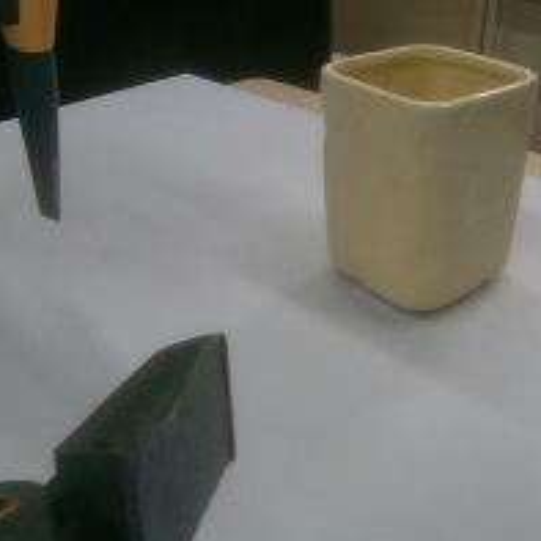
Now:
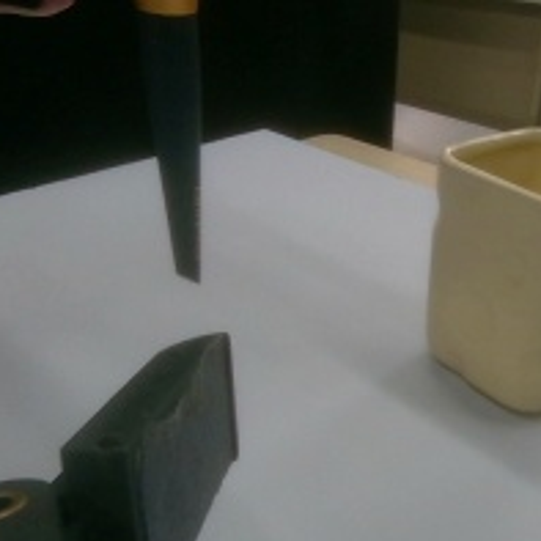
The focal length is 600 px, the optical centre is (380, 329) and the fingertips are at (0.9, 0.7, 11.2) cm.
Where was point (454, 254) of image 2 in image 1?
[340, 164]
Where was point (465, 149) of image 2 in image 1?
[348, 64]
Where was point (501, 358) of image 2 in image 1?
[391, 260]
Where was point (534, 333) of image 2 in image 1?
[415, 233]
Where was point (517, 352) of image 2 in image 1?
[405, 254]
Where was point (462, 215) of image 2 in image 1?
[341, 125]
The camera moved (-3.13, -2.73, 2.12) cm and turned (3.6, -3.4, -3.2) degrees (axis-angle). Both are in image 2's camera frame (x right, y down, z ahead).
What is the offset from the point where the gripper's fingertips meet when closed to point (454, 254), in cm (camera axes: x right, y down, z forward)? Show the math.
In image 1: (340, 164)
Lens distortion: small
With the camera's turn undone = (340, 164) rotated by (-3.6, 3.4, 3.2) degrees = (384, 203)
Shift in x = 384 - 454 = -70 px
Pixels from centre = 384 - 380 = 4 px
Depth = (focal length × move right - pixels from centre × move ahead) / shift = (600 × (-3.13) - 4 × 2.12) / (-70) = (-1878 - 8.48) / (-70) = -1886.48 / (-70) = 26.9 cm
Right of the camera = (x - centre x) × depth / focal length = (454 - 380) × 26.9 / 600 = 3.3 cm
Down from the camera = (y - centre y) × depth / focal length = (254 - 329) × 26.9 / 600 = -3.4 cm
Offset = (right, down, depth) - fingertips = (3.3, -3.4, 26.9) - (0.9, 0.7, 11.2) = (2.4, -4.1, 15.7) cm
Would the fingertips close on that exact spot? no
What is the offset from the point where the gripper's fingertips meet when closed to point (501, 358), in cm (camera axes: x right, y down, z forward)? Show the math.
In image 1: (391, 260)
Lens distortion: small
With the camera's turn undone = (391, 260) rotated by (-3.6, 3.4, 3.2) degrees = (429, 300)
Shift in x = 429 - 501 = -72 px
Pixels from centre = 429 - 380 = 49 px
Depth = (focal length × move right - pixels from centre × move ahead) / shift = (600 × (-3.13) - 49 × 2.12) / (-72) = (-1878 - 103.88) / (-72) = -1981.88 / (-72) = 27.5 cm
Right of the camera = (x - centre x) × depth / focal length = (501 - 380) × 27.5 / 600 = 5.5 cm
Down from the camera = (y - centre y) × depth / focal length = (358 - 329) × 27.5 / 600 = 1.3 cm
Offset = (right, down, depth) - fingertips = (5.5, 1.3, 27.5) - (0.9, 0.7, 11.2) = (4.6, 0.6, 16.3) cm
Would the fingertips close on that exact spot? no
